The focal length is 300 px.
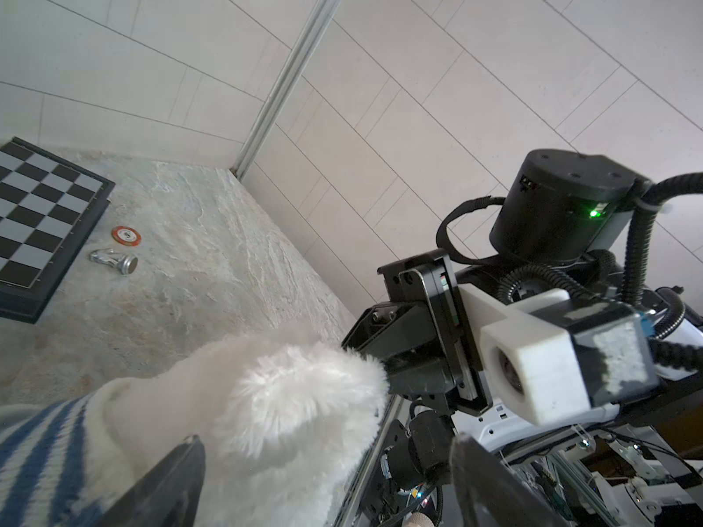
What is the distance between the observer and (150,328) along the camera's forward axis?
15.17 inches

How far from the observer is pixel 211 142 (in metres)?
0.757

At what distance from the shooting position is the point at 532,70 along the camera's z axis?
0.622 meters

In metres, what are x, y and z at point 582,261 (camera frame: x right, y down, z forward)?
(0.153, 0.000, 0.211)

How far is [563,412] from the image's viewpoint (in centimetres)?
11.1

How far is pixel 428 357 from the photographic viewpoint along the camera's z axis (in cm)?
17.8

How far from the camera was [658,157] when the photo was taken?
57.9 centimetres

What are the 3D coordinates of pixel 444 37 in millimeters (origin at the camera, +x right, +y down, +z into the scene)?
(190, -441, 663)

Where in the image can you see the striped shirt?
[10, 451]

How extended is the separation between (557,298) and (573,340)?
1.31 inches

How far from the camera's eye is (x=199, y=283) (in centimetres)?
49.5

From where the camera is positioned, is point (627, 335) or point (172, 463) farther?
point (627, 335)

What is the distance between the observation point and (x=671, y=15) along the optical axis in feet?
1.807

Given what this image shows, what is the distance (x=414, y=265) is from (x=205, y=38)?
654mm

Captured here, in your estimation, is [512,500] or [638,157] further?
[638,157]

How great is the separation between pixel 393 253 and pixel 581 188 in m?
0.605

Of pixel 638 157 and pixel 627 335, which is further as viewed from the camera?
pixel 638 157

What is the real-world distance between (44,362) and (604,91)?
3.029 ft
